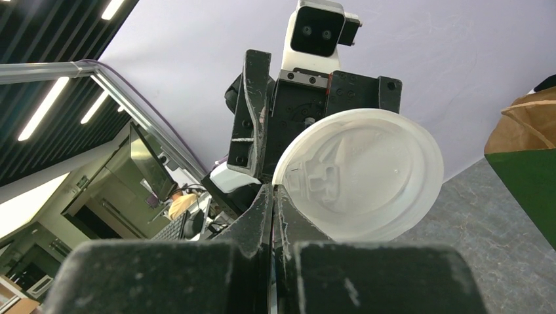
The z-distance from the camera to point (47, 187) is 449cm.
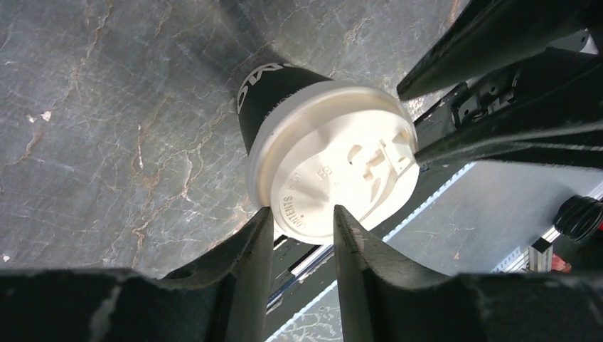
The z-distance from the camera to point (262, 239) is 10cm.
